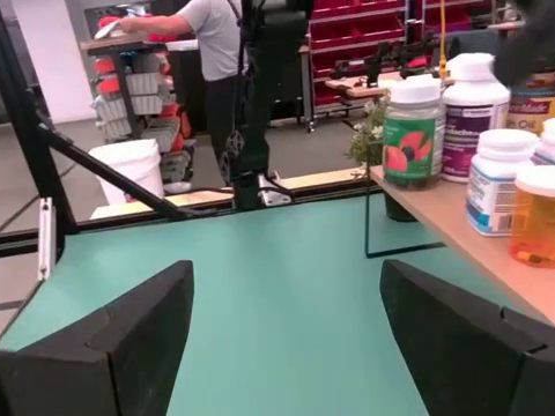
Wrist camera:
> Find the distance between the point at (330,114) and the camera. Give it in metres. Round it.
Around 4.32 metres.
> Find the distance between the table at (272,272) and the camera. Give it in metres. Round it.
Around 0.56 metres.
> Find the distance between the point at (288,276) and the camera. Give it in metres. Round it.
Around 0.55 metres.
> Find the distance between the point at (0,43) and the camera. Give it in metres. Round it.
Around 0.55 metres.
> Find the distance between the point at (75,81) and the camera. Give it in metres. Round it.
Around 4.70 metres.
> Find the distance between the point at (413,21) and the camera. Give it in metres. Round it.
Around 3.99 metres.
